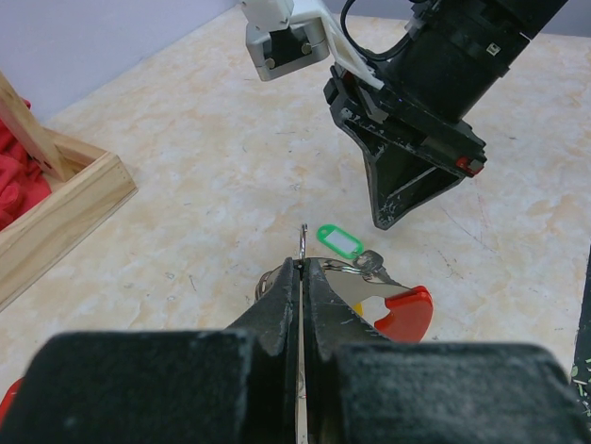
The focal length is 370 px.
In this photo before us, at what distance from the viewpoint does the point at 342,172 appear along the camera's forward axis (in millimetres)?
399

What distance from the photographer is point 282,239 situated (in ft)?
1.141

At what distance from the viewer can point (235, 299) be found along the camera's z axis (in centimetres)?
31.1

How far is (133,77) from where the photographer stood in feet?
2.049

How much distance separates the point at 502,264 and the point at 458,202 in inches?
2.98

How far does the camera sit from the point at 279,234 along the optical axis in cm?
35.3

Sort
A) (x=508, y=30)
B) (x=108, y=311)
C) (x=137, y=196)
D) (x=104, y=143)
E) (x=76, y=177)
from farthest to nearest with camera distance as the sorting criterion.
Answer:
1. (x=104, y=143)
2. (x=137, y=196)
3. (x=76, y=177)
4. (x=108, y=311)
5. (x=508, y=30)

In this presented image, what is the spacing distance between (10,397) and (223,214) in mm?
221

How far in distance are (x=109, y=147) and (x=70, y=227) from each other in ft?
0.541

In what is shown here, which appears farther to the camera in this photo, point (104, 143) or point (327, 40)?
point (104, 143)

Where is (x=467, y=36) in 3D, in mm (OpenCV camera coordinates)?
(89, -96, 188)

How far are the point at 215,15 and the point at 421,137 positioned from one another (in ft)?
2.379

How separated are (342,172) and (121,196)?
0.243 m

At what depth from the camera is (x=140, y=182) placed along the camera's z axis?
43.3 cm

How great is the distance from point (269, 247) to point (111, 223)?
0.178m

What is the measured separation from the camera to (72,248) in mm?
373

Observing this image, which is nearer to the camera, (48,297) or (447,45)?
(447,45)

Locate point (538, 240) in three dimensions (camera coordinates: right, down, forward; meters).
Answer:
(0.209, 0.016, 0.311)

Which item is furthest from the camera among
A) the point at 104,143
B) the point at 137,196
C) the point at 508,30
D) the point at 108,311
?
the point at 104,143

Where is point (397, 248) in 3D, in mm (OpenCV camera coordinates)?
(90, 23, 324)

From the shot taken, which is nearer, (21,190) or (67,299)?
(67,299)

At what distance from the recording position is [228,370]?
0.106 ft

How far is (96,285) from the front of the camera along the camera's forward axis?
1.113ft
